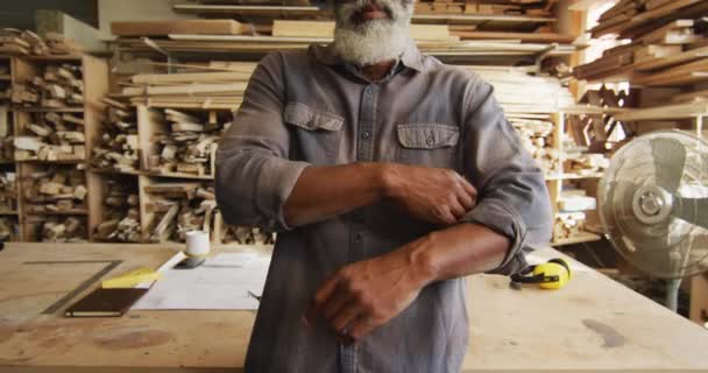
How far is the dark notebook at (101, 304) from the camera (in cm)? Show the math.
Endpoints: (64, 314), (148, 289)
Real size ≈ 28.7 cm
Size in the image = sqrt((148 - 64)^2 + (314 - 289)^2) = 88 px
Focal length ≈ 420 px
Depth = focal length * real size / size in the image = 420 * 28.7 / 88 = 137.0 cm
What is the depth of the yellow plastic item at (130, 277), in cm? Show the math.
Endpoints: (102, 281), (156, 280)
Real size ≈ 20.3 cm
Size in the image = sqrt((156 - 102)^2 + (281 - 280)^2) = 54 px
Depth = focal length * real size / size in the image = 420 * 20.3 / 54 = 157.9 cm
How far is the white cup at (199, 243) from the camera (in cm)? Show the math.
Endpoints: (197, 230), (197, 256)
Real size ≈ 11.8 cm
Size in the image = 256 - 230 = 26 px
Depth = focal length * real size / size in the image = 420 * 11.8 / 26 = 190.6 cm
